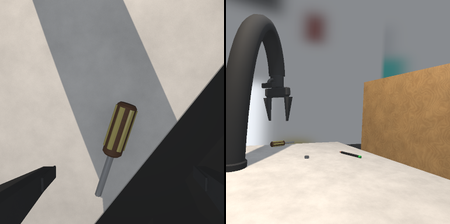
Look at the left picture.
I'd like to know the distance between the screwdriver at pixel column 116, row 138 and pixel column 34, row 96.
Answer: ~126 mm
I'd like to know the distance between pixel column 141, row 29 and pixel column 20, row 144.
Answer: ~224 mm
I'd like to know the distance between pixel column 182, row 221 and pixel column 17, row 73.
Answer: ~1293 mm
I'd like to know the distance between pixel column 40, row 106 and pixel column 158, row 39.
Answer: ~179 mm
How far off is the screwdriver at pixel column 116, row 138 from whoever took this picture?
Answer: ~262 mm
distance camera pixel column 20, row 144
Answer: ~305 mm
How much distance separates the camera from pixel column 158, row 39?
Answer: ~267 mm
